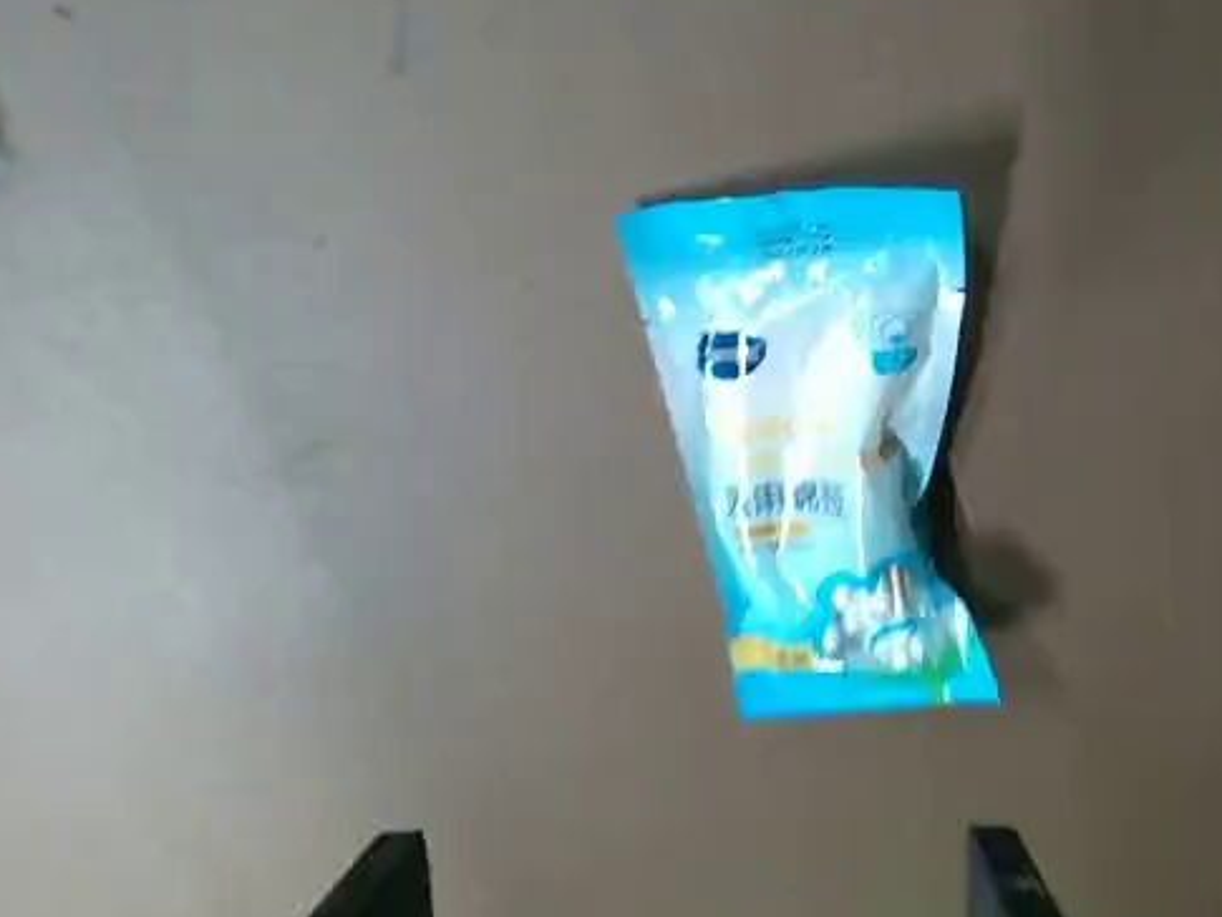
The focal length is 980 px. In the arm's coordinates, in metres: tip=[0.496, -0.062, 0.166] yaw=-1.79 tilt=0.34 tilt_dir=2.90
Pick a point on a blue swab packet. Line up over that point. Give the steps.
Blue swab packet: pixel (820, 462)
Going straight down, the gripper lands at: (734, 456)
Error right in the picture ≈ 0.025 m
Error up in the picture ≈ 0.001 m
Picture right, in the arm's axes = (cos(yaw), sin(yaw)) = (cos(-1.79), sin(-1.79)) = (-0.217, -0.976)
Picture up, in the arm's axes = (-sin(yaw), cos(yaw)) = (0.976, -0.217)
Move = error right × picture right + error up × picture up = 0.025 × (-0.217, -0.976) + 0.001 × (0.976, -0.217) = (-0.004, -0.025) m
Goal = tip + move = (0.496, -0.062) + (-0.004, -0.025) = (0.492, -0.087) m
Distance to move = √((-0.004)² + (-0.025)²) = 0.025 m
Already lined up (within 0.02 m)? 0.025 ≥ 0.02, so no
